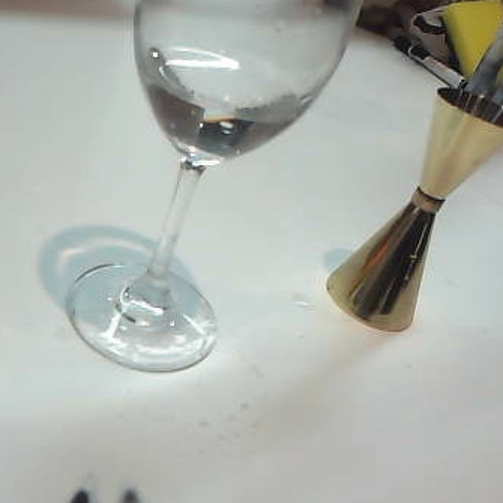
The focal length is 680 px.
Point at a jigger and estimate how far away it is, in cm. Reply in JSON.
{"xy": [374, 286], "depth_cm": 36.9}
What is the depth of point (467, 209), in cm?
53.5
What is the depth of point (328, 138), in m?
0.57
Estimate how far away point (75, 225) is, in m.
0.38
